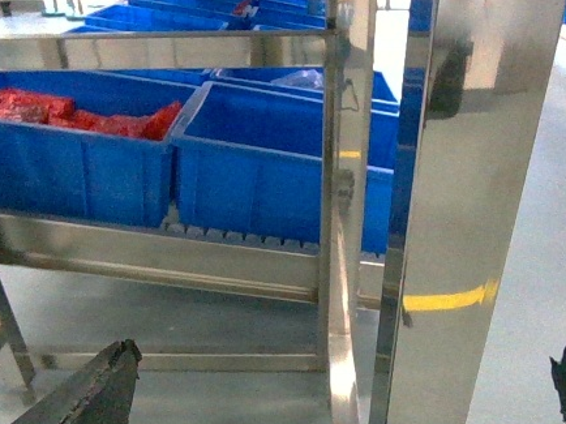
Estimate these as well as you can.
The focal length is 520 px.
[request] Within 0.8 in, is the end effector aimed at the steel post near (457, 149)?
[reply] No.
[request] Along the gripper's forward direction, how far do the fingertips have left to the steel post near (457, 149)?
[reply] ~3.2 in.
